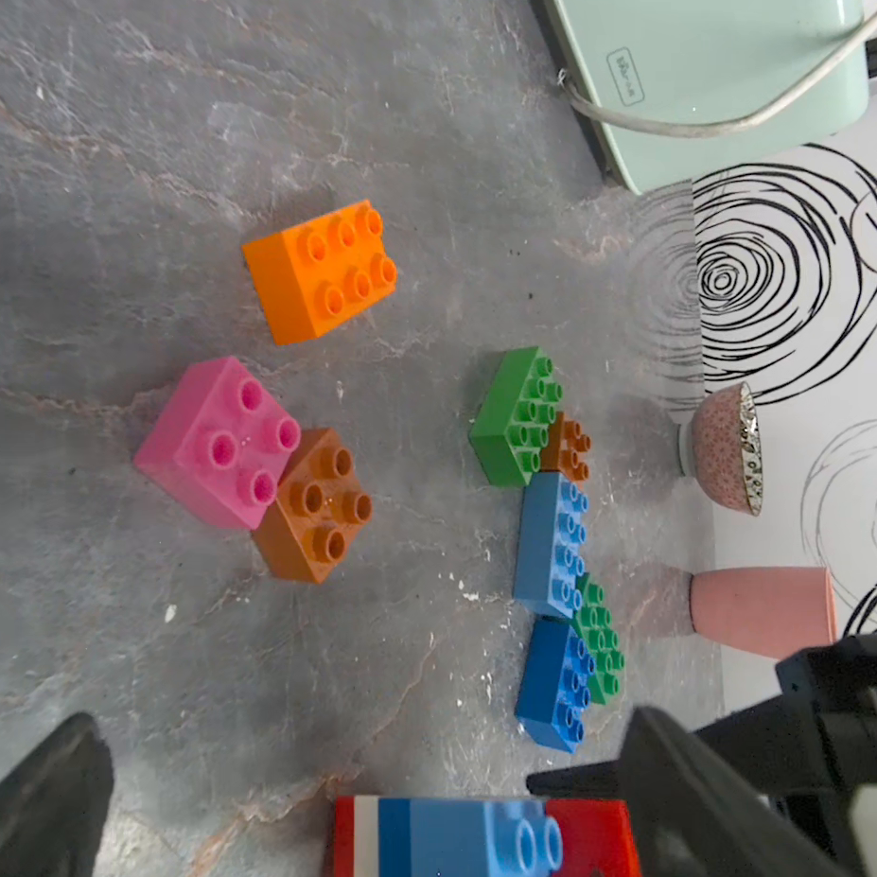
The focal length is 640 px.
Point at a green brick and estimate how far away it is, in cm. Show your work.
Pixel: (510, 430)
Edge pixels: (493, 483), (537, 348)
Apparent span = √((537 - 493)² + (483 - 348)²) = 142 px
Actual span ≈ 6.8 cm
Distance from the camera = focal length · actual span / apparent span = 640 · 6.8 / 142 = 30.6 cm
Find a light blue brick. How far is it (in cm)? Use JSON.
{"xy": [553, 505], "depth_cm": 32.7}
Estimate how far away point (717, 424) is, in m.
0.57
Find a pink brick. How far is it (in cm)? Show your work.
Pixel: (213, 454)
Edge pixels: (165, 408), (280, 476)
Apparent span = √((280 - 165)² + (476 - 408)²) = 134 px
Actual span ≈ 3.5 cm
Distance from the camera = focal length · actual span / apparent span = 640 · 3.5 / 134 = 16.7 cm
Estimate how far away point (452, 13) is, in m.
0.33
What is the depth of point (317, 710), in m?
0.20
